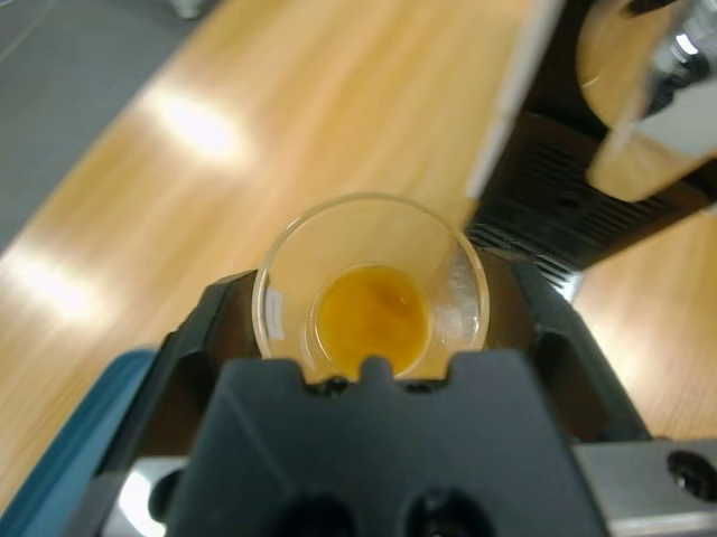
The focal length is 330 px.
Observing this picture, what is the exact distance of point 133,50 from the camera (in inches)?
51.68

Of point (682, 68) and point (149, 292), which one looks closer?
point (682, 68)

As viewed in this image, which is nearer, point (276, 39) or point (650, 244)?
point (650, 244)

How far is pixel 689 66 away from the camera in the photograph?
0.080 m

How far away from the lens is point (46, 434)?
0.239 metres

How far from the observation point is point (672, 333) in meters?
0.235

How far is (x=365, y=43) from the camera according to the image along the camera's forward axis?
313mm

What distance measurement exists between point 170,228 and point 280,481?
28.7 centimetres

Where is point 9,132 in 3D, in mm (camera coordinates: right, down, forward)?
(-1396, -617, 1237)

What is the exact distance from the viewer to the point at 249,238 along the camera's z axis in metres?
0.269

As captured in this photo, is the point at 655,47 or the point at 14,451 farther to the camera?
the point at 14,451

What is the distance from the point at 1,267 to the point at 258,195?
9.01 inches

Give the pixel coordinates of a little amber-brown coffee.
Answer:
(370, 317)

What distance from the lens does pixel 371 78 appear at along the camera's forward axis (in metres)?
0.302

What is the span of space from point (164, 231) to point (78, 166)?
11.3 centimetres

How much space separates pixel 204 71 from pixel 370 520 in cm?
39.3

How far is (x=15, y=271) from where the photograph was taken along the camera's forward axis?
273 millimetres

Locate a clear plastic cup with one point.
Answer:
[370,293]

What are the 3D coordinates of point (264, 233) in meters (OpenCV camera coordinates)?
(-0.082, -0.046, 0.270)
